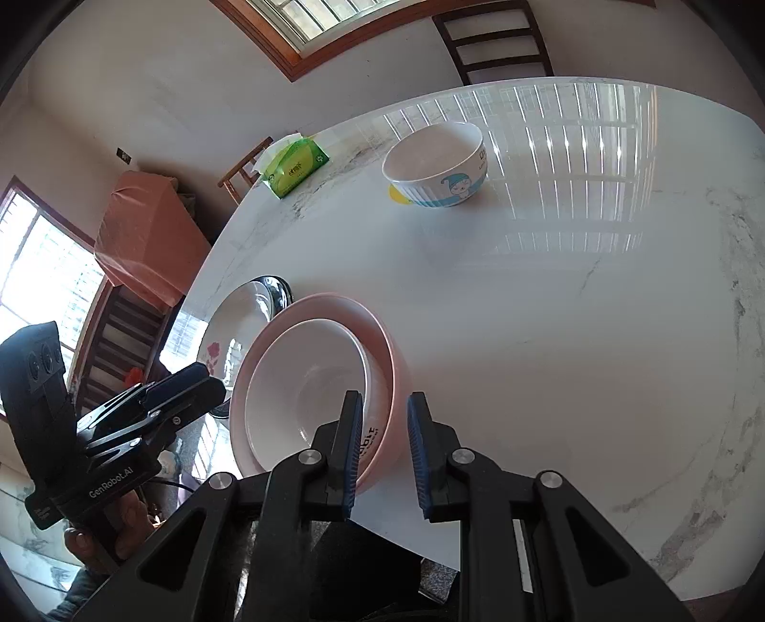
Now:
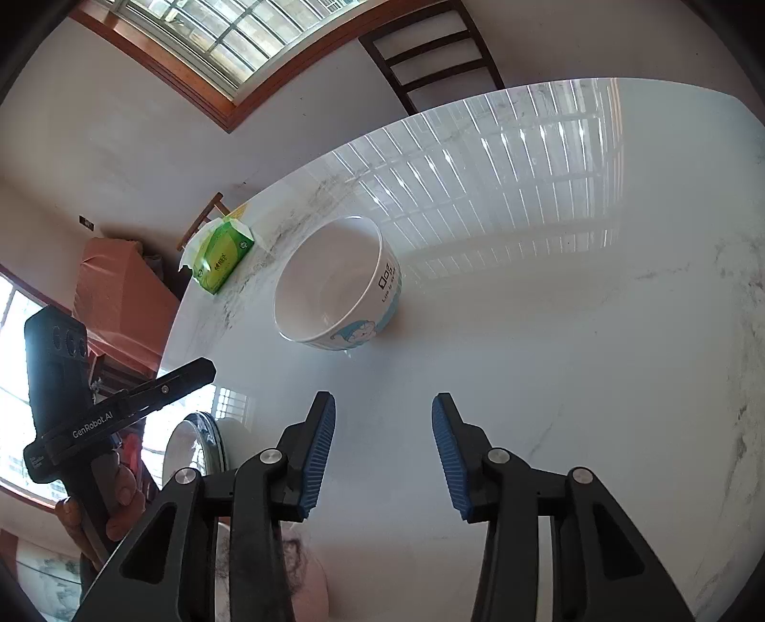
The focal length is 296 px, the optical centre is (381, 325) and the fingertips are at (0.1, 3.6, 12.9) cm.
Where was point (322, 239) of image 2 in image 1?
[425, 135]
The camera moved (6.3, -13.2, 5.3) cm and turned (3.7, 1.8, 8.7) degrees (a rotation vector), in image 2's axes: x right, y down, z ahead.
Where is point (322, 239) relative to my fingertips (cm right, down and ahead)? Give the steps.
In image 1: (425, 135)
Lens distortion: too large to triangulate
Estimated depth ≈ 26.0 cm
Right of the camera ≈ -5.3 cm
Down from the camera ≈ -7.9 cm
Offset = (right, down, depth) - fingertips = (-5.3, -7.9, 26.0) - (0.1, 3.6, 12.9) = (-5.4, -11.5, 13.1) cm
Would closing now pinch that exact spot? no
